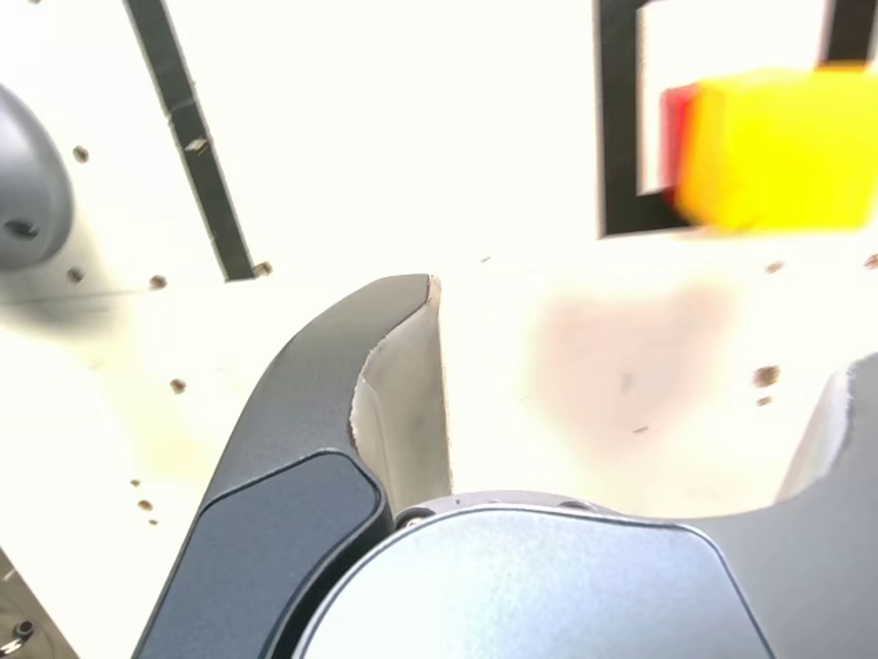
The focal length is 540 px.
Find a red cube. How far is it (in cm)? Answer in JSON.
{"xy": [678, 135], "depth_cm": 20.3}
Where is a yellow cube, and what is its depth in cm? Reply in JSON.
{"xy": [782, 148], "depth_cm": 14.0}
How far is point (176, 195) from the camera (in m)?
0.262
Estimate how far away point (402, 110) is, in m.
0.227
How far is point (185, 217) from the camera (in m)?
0.267
